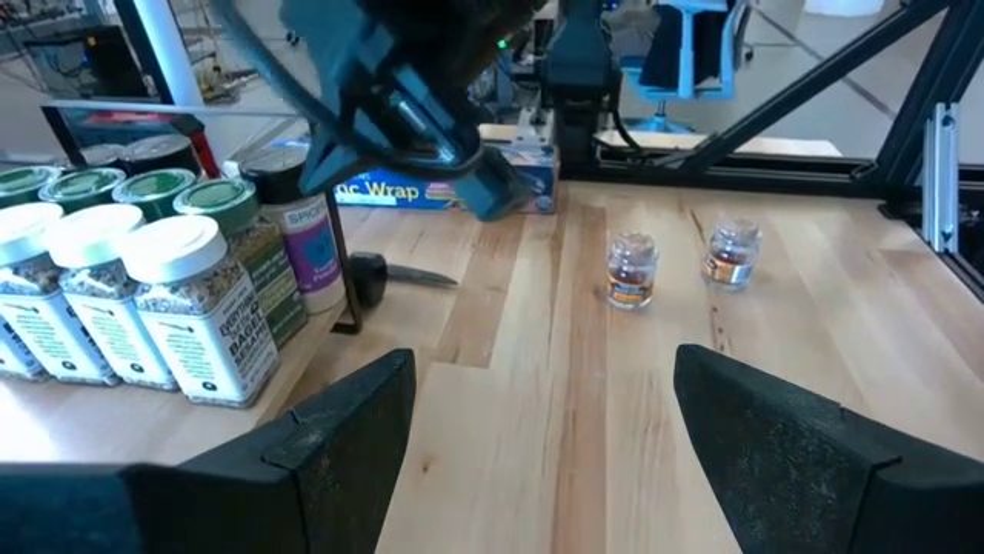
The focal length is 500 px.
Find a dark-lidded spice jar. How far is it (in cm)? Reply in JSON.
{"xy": [220, 199], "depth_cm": 27.7}
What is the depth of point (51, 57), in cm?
279.3
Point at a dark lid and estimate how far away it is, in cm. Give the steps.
Pixel: (156, 146)
Opposite edges: (124, 150), (190, 142)
Apparent span = sqrt((190 - 124)^2 + (150 - 142)^2) = 66 px
Physical span ≈ 4.4 cm
Distance from the camera = focal length * physical span / apparent span = 500 * 4.4 / 66 = 33.3 cm
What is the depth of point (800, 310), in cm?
42.1
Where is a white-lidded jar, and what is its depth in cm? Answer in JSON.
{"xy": [36, 310], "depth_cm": 27.8}
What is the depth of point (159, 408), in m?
0.293
